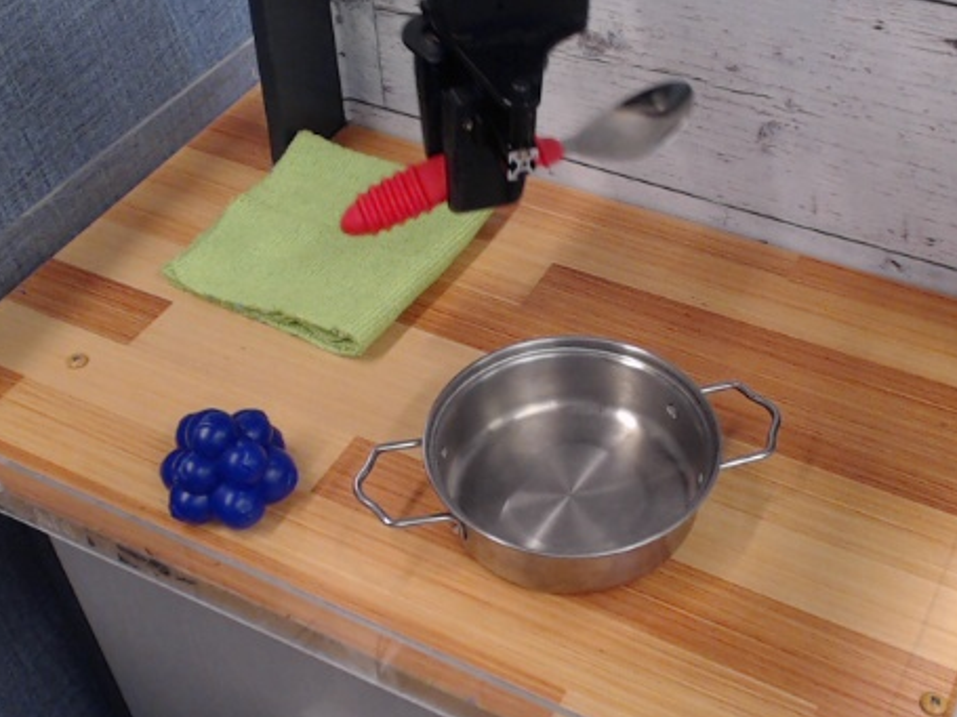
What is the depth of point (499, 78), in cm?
39.3
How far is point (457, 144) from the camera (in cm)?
41.8
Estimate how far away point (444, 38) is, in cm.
41.2
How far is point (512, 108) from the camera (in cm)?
38.7
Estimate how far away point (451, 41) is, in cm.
40.8
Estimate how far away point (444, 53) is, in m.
0.442
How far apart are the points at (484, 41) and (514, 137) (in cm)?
3.5
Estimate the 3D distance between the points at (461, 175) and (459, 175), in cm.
0.1
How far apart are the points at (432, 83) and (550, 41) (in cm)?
5.6
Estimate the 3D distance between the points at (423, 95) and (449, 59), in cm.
1.7
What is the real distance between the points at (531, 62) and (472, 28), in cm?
2.3
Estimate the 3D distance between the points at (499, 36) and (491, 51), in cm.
0.9
